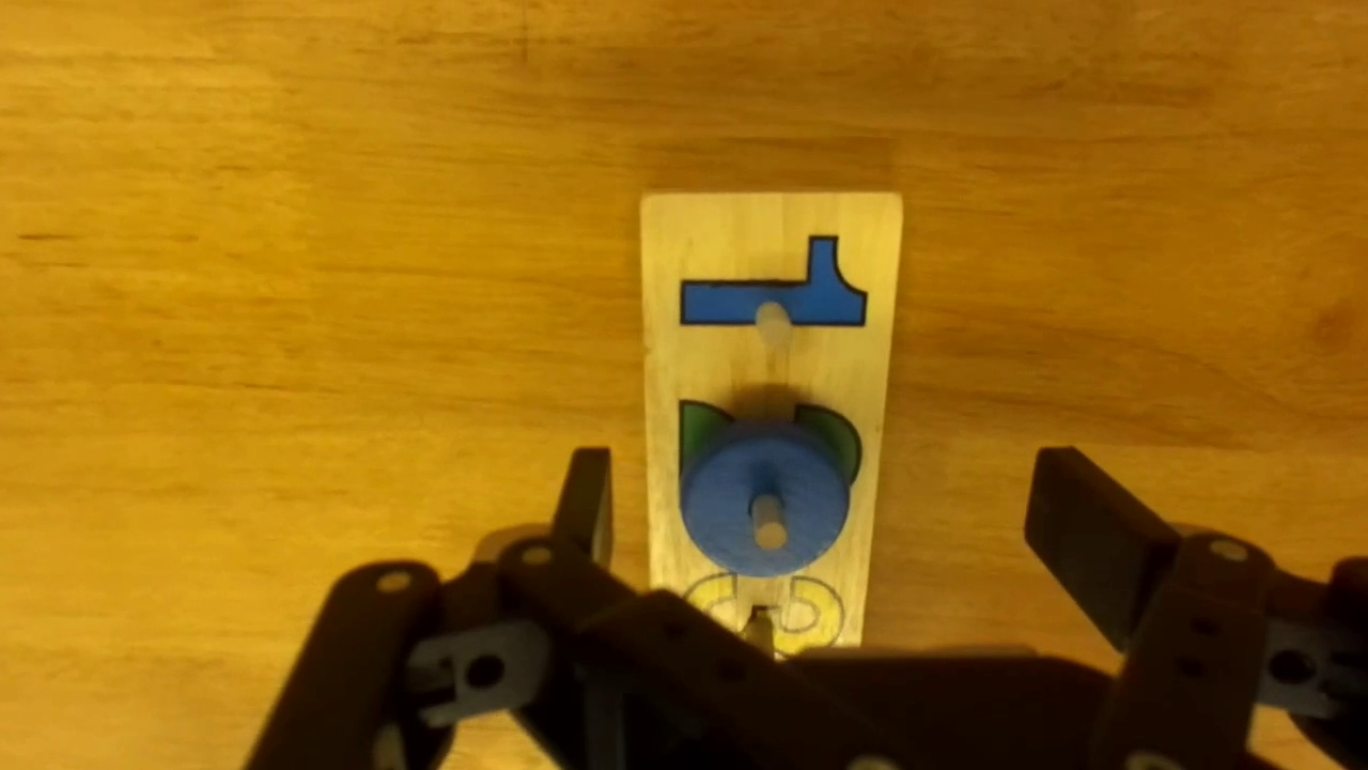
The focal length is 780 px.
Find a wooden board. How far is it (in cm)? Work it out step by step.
Pixel: (669, 370)
Endpoints: (646, 423), (883, 423)
Size in pixels = 883 − 646 = 237 px
Actual size ≈ 5.5 cm
Distance from the camera = focal length × actual size / size in pixels = 780 × 5.5 / 237 = 18.1 cm
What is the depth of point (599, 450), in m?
0.151
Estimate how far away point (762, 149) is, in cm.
16.5
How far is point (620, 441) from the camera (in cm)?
19.2
